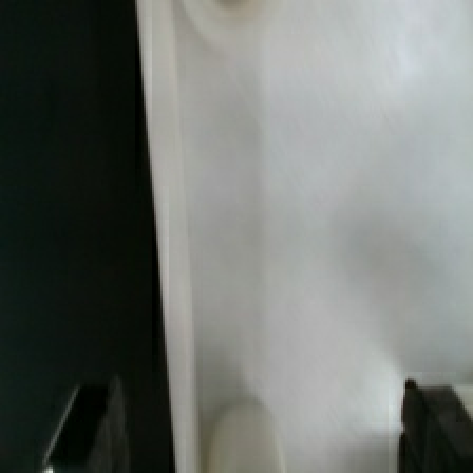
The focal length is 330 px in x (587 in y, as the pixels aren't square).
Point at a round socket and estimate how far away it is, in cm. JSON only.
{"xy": [237, 433], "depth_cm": 14.2}
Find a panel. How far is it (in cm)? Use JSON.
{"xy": [317, 233], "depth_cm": 13.5}
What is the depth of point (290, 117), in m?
0.12
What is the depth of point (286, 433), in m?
0.15
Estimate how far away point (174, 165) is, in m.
0.12
